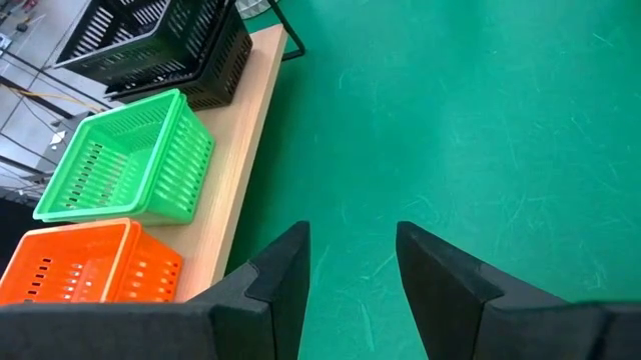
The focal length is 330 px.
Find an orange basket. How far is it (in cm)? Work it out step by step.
Pixel: (96, 261)
Edge pixels: (10, 261), (181, 259)
Size in pixels = sqrt((181 - 10)^2 + (261 - 259)^2) = 171 px
Actual size ≈ 15.1 cm
Depth = focal length * actual size / size in pixels = 330 * 15.1 / 171 = 29.1 cm
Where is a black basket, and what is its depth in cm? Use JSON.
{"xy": [136, 41], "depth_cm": 27.5}
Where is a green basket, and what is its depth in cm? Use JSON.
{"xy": [134, 163], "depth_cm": 36.0}
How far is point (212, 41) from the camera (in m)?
0.318
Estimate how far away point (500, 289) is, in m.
0.061
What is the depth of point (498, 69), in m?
0.272
